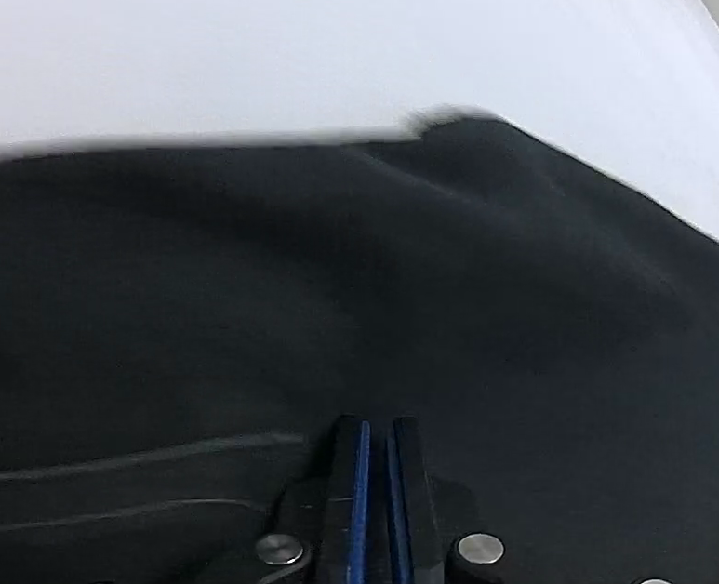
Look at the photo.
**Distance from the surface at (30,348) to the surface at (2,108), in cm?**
6.2 cm.

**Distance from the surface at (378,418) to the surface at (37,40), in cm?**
12.9 cm.

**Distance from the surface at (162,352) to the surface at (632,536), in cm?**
15.3 cm.

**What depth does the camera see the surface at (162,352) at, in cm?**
10.5 cm.

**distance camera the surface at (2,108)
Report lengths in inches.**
4.4 in.

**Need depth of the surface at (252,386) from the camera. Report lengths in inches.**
4.5 in.

